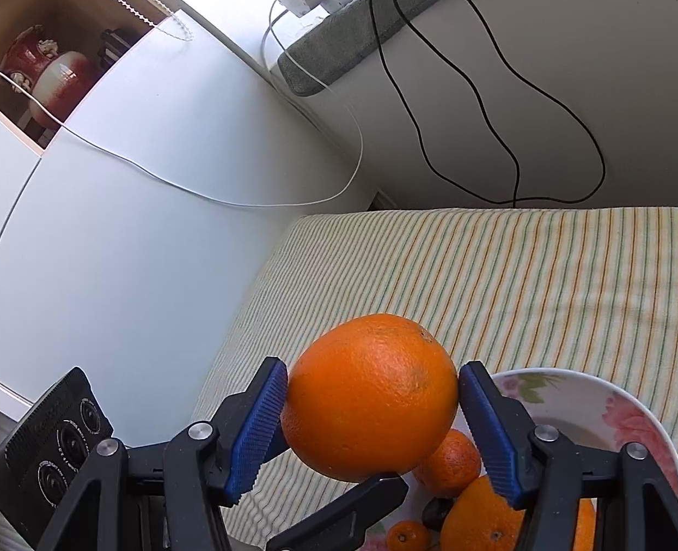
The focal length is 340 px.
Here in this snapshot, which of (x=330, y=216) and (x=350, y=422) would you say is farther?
(x=330, y=216)

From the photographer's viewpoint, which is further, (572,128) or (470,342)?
(572,128)

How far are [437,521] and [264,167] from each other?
1.651 feet

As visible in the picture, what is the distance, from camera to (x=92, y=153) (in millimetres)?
346

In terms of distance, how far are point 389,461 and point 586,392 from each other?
0.105 meters

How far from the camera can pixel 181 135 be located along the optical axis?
420mm

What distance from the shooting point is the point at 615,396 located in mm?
107

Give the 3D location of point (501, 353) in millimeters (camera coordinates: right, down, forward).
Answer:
(104, 50, 194)

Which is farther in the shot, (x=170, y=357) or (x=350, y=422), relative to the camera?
(x=170, y=357)

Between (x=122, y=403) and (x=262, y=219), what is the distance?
1.184 feet

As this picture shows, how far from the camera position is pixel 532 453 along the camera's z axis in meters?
0.063

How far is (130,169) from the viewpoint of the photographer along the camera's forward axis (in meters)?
0.385

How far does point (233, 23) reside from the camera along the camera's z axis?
41.6 centimetres

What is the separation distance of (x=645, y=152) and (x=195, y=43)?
0.628 metres

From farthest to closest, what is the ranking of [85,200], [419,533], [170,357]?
1. [170,357]
2. [85,200]
3. [419,533]

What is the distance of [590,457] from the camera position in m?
0.059

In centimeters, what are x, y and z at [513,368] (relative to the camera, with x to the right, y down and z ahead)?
(10.8, 5.8, 18.3)

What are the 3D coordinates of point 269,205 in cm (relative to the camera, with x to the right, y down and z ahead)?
(-11.0, -10.9, 51.4)

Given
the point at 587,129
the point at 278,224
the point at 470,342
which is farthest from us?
the point at 278,224

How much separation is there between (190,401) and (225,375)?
0.342ft

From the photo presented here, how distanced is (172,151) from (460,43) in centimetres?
39.2

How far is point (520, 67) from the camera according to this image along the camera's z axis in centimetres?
24.9

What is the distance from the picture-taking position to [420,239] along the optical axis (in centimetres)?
29.9
